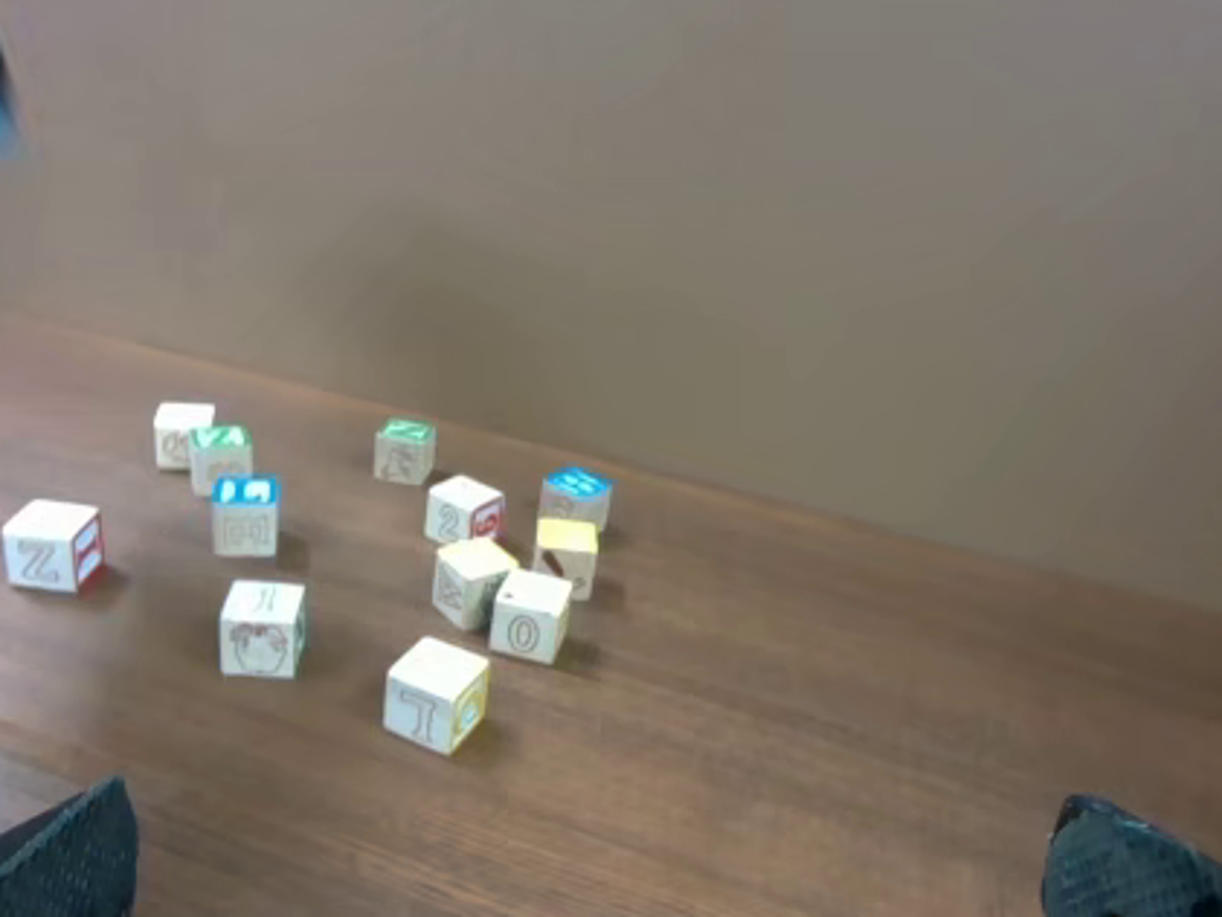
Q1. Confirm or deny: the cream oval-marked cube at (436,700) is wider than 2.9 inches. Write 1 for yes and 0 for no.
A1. 0

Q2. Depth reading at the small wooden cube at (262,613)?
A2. 15.1 inches

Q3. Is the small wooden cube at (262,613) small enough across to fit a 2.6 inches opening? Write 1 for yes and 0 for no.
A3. 1

